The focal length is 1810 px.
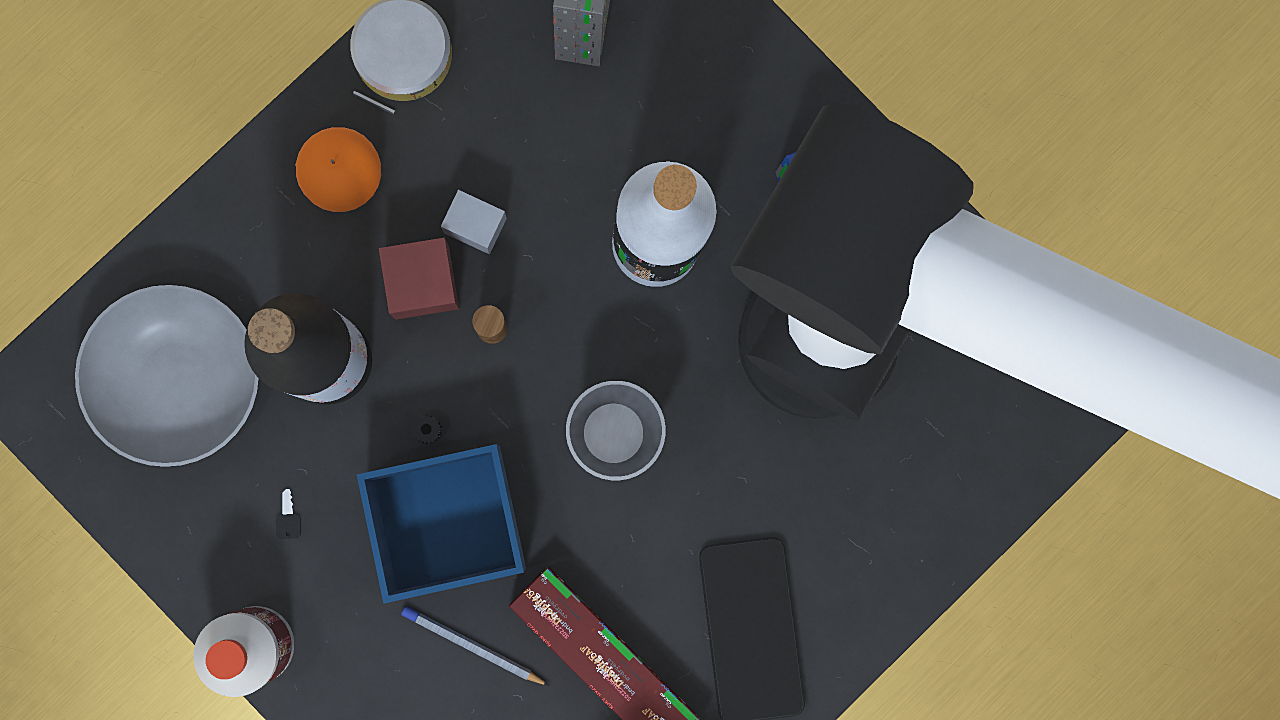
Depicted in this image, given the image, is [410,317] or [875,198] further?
[410,317]

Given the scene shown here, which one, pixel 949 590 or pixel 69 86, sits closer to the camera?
pixel 949 590

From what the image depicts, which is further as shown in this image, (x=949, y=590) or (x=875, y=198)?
(x=949, y=590)

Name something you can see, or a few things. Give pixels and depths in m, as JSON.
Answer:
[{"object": "pencil", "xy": [471, 645], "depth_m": 1.532}, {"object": "bottle", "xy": [243, 651], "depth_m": 1.403}]

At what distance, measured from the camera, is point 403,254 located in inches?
59.30

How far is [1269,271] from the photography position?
8.204 ft

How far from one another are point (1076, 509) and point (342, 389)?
1.318 meters

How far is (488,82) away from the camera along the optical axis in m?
1.575

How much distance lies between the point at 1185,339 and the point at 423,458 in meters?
0.702

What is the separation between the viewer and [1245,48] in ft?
8.273

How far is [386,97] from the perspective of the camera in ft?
5.129

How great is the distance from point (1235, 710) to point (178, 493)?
155.5cm

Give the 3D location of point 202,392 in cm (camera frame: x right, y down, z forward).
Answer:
(-37.4, 2.8, 154.3)

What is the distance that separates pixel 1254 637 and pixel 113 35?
1.760 m

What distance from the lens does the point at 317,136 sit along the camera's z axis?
1.512m

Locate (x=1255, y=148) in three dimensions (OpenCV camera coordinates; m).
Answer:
(0.856, -0.294, 2.512)

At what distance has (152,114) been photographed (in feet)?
8.063

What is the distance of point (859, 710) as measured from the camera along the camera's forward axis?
95.94 inches
